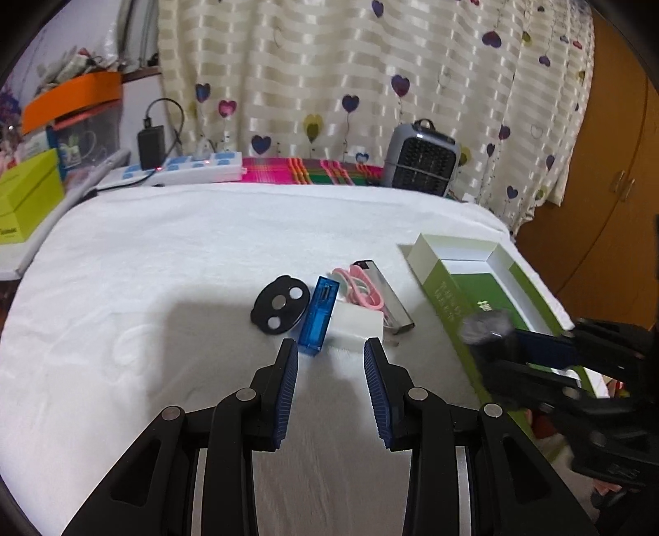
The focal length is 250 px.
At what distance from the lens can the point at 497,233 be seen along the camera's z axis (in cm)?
37.7

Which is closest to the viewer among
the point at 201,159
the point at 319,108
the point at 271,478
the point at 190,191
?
the point at 271,478

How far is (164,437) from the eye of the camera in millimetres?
51

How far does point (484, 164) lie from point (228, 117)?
75.4cm

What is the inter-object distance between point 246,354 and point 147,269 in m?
0.124

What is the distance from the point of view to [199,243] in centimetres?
21.7

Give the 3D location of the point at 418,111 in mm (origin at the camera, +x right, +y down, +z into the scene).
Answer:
(251, -468, 563)

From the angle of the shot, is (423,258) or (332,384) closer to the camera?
(332,384)

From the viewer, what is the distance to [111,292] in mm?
157

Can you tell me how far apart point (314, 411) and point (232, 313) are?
0.091 metres

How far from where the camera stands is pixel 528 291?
0.237 meters

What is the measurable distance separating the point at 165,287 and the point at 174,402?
0.096m

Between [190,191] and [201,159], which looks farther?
[201,159]

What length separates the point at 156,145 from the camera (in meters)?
0.280

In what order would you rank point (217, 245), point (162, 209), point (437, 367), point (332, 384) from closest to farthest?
point (332, 384), point (437, 367), point (217, 245), point (162, 209)

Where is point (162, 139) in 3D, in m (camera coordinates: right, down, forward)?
(-0.262, -0.222, 0.291)

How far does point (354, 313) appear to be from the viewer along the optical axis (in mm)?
179

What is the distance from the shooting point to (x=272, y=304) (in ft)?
0.555

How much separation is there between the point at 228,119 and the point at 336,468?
0.675 m

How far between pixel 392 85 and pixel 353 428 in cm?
71.3

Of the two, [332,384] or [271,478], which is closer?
[271,478]

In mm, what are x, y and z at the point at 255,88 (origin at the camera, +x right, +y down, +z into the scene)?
(-156, -405, 408)

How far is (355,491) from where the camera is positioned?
108 mm
